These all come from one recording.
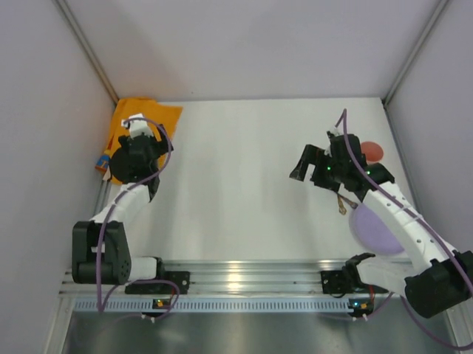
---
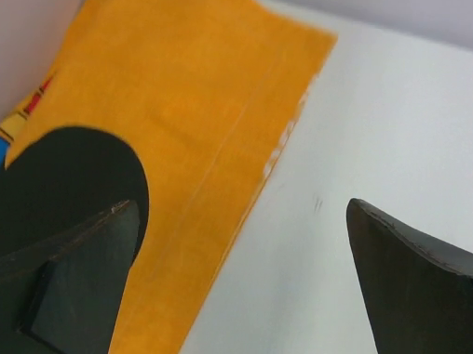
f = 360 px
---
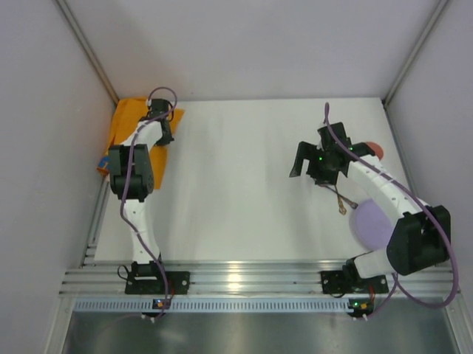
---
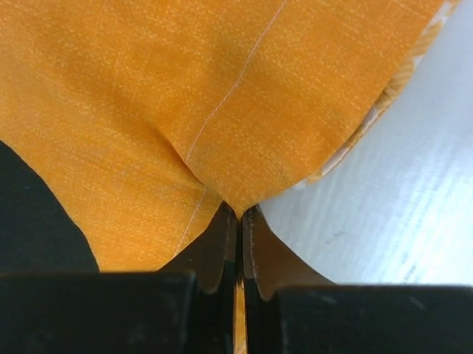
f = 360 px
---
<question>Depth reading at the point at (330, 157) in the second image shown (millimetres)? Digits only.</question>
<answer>351</answer>
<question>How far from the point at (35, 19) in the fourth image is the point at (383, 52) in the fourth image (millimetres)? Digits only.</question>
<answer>128</answer>
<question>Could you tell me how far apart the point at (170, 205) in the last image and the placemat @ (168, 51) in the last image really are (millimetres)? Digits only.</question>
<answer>62</answer>
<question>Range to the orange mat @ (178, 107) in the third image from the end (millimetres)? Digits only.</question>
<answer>361</answer>
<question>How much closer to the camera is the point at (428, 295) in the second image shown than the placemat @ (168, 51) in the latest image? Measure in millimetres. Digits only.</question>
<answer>51</answer>
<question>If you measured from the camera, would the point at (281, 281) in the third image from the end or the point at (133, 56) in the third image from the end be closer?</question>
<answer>point at (281, 281) in the third image from the end</answer>
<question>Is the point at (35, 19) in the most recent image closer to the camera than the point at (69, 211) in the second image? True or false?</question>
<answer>True.</answer>
